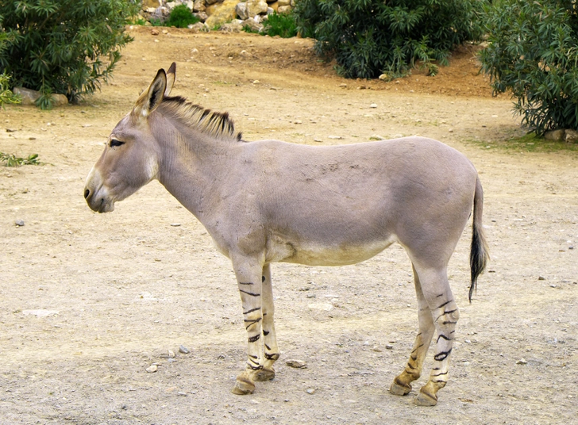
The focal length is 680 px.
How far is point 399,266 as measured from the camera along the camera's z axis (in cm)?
733

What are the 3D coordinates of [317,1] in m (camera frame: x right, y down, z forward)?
(0.87, -6.49, 20.83)

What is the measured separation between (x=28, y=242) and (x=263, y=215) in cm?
435

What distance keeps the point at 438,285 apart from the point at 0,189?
741 cm

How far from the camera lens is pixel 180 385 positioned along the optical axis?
475 centimetres

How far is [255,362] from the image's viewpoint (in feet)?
15.4

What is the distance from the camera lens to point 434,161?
14.3 ft

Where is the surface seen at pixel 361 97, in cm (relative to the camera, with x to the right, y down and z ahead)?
(196, -311, 1820)

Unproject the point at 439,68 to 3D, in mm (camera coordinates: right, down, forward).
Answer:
(4564, -4372, 20516)

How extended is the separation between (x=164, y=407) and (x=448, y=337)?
6.28 ft

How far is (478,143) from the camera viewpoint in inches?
533

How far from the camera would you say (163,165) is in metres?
4.80

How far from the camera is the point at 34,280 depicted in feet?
22.0

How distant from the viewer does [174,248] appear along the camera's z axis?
307 inches

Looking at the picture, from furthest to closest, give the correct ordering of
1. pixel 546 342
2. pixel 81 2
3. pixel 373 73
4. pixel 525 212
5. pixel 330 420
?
pixel 373 73 → pixel 81 2 → pixel 525 212 → pixel 546 342 → pixel 330 420

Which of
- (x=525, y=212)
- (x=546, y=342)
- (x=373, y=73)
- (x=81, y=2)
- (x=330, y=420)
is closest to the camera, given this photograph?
(x=330, y=420)

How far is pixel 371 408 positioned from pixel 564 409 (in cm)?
127

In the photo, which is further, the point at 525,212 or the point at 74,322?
the point at 525,212

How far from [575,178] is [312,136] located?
4791 millimetres

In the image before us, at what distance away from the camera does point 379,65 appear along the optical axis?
20859 millimetres

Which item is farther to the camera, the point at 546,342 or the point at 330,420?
the point at 546,342

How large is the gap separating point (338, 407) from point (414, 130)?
10.5 metres

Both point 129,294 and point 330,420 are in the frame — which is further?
point 129,294
